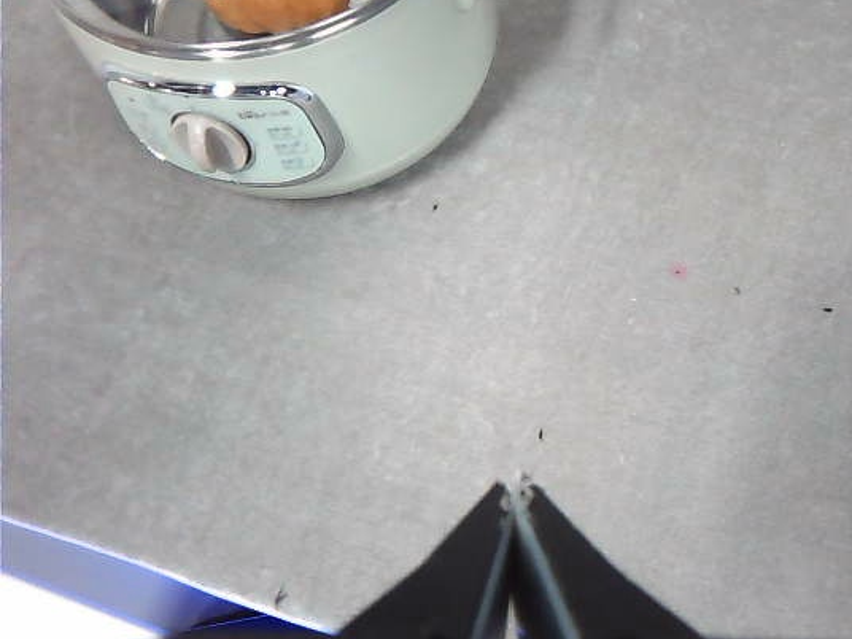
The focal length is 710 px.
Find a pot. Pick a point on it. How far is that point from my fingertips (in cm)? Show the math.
Where the fingertips would meet: at (520, 498), depth ≈ 13.4 cm
Pot: at (383, 94), depth ≈ 38.5 cm
Ahead = object depth - fingertip depth = 38.5 - 13.4 = 25.1 cm
Right of the fingertips ≈ -7.4 cm
Down from the fingertips ≈ -16.8 cm
Straight-line distance = sqrt(ahead^2 + right^2 + down^2) = sqrt(25.1^2 + (-7.4)^2 + (-16.8)^2) = 31.1 cm
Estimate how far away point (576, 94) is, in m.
0.49
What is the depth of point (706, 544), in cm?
38.2
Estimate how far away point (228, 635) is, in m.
0.06
